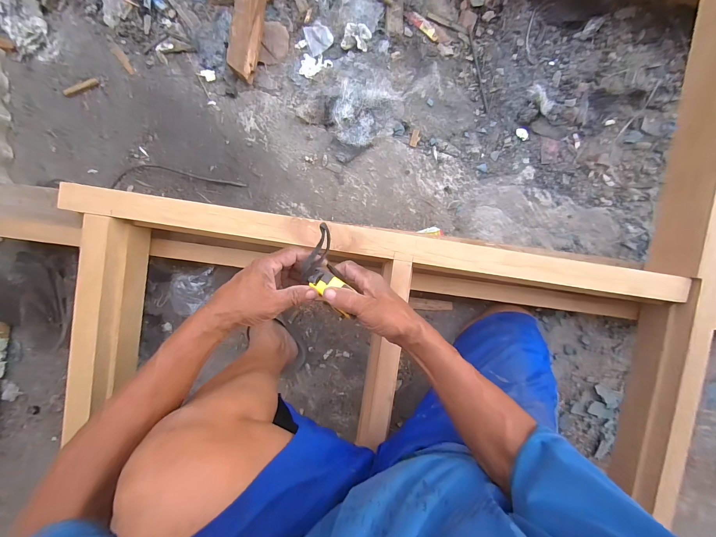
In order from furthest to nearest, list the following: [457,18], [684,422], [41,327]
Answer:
1. [457,18]
2. [41,327]
3. [684,422]

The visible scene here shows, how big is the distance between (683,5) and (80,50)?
4.312 feet

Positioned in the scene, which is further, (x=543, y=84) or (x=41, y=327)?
(x=543, y=84)

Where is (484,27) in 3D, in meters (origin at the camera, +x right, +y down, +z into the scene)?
(0.288, -0.549, 0.709)

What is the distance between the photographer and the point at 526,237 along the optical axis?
0.717m

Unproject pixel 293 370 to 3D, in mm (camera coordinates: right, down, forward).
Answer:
(-141, 222, 679)

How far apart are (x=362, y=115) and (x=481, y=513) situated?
681 millimetres

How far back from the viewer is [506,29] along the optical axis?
0.711 m

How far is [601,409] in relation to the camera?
73.6 centimetres

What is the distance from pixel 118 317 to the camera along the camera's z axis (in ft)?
1.849

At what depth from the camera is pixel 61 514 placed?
0.868 ft

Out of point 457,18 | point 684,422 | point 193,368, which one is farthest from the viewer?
point 457,18

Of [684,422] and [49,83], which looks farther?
[49,83]

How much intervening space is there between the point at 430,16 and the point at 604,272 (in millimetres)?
644

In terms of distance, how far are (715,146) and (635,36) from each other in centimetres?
36.2

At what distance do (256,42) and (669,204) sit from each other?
89.6cm

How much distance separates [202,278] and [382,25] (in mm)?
682

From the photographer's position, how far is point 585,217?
694 millimetres

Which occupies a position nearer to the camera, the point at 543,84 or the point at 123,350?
the point at 123,350

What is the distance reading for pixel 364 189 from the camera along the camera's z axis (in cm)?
70.0

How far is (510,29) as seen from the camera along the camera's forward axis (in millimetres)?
710

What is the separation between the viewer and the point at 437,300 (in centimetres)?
72.1

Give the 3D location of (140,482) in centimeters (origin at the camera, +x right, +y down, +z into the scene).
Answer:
(-17.1, 16.9, 24.6)
